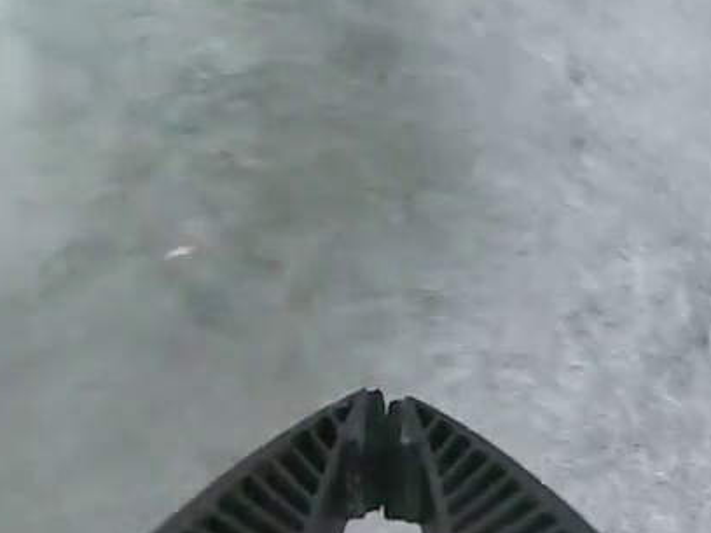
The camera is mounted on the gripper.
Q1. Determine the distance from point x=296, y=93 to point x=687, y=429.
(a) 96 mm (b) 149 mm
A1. b

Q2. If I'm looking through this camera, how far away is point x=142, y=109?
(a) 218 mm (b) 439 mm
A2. a

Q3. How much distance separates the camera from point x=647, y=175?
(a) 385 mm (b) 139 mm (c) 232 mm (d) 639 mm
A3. c

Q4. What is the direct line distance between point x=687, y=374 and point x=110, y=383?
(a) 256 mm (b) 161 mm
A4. b

